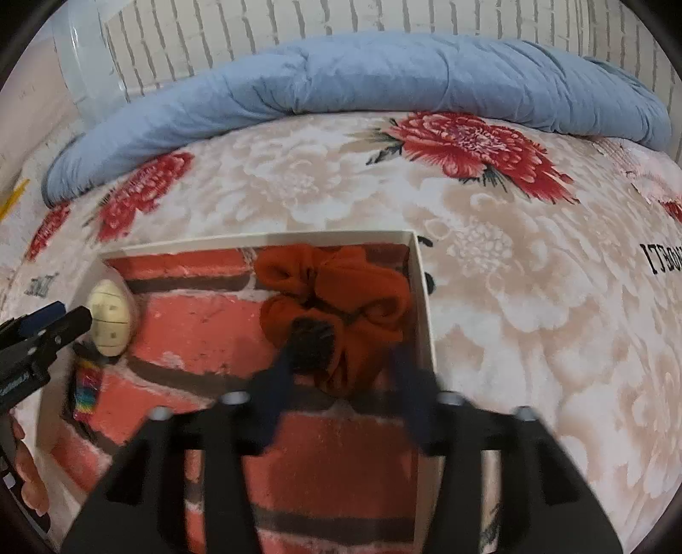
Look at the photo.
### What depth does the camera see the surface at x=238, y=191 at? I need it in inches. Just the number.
10.8

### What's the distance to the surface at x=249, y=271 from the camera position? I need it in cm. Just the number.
19.8

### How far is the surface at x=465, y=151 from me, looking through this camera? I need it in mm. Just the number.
283

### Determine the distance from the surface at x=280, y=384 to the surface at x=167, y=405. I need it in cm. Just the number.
12.5

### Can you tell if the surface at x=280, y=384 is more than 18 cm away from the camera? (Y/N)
N

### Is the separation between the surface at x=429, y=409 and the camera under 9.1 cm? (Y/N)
Y

